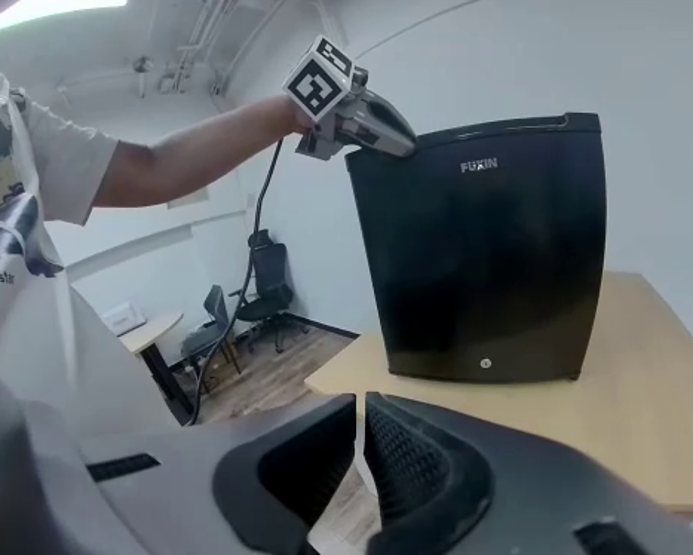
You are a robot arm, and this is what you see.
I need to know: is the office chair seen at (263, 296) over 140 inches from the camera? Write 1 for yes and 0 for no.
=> 0
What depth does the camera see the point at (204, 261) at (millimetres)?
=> 2189 millimetres.
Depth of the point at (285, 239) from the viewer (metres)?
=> 2.181 metres.
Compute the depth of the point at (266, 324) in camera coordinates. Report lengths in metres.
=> 2.577 metres.
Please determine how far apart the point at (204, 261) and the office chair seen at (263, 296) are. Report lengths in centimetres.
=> 74.3 centimetres.
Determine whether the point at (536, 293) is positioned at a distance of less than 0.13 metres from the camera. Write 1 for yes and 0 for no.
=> 0
